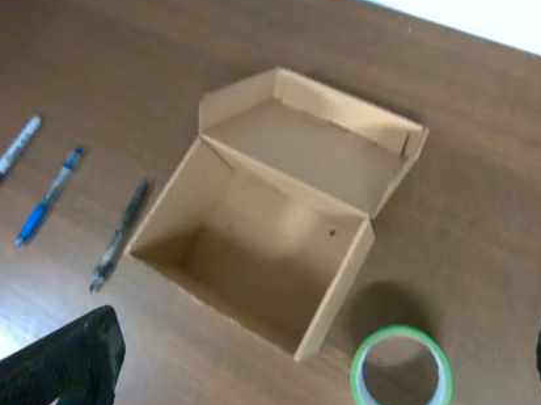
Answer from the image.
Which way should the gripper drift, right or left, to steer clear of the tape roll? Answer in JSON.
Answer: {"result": "left"}
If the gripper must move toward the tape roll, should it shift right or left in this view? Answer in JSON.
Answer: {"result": "right"}
